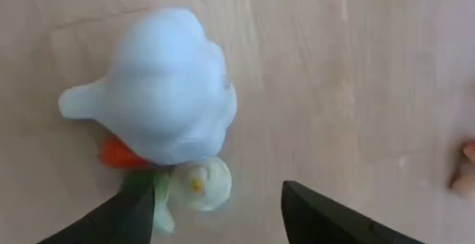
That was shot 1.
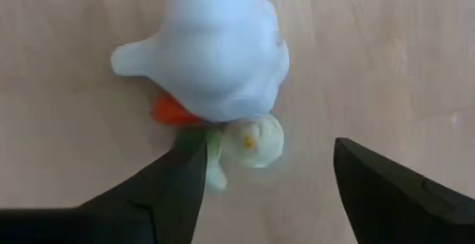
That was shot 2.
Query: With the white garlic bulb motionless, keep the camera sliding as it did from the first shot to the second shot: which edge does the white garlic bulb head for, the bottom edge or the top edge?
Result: the top edge
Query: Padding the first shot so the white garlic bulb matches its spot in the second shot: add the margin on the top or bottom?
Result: bottom
